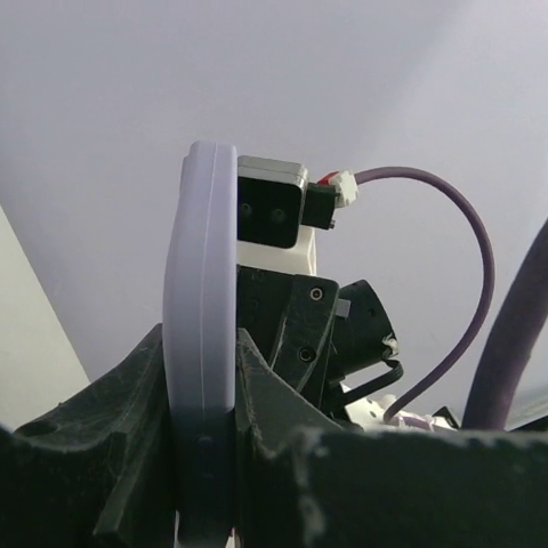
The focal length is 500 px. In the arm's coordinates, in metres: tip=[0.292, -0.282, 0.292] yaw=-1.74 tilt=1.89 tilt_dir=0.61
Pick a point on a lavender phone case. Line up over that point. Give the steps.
Lavender phone case: at (200, 285)
Spot straight below the gripper: left of the image
Gap right in the image ≈ -0.016 m, after correcting for the viewing angle (in raw pixels, the point is right of the landing spot)
Gap up in the image ≈ -0.063 m
Image right, in the arm's axes = (cos(yaw), sin(yaw)) = (cos(-1.74), sin(-1.74)) = (-0.168, -0.986)
Image up, in the arm's axes = (-sin(yaw), cos(yaw)) = (0.986, -0.168)
Move = gap right × image right + gap up × image up = -0.016 × (-0.168, -0.986) + (-0.063) × (0.986, -0.168) = (-0.059, 0.026) m
New position = tip + move = (0.292, -0.282) + (-0.059, 0.026) = (0.233, -0.256) m
Distance to move = √((-0.059)² + 0.026²) = 0.064 m
Lined up before moving (within 0.02 m)? 0.064 ≥ 0.02, so no
